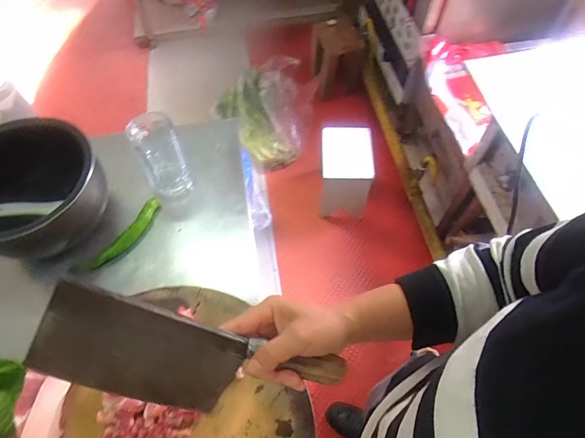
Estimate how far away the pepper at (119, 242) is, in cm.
63.1
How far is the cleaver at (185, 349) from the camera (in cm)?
33.8
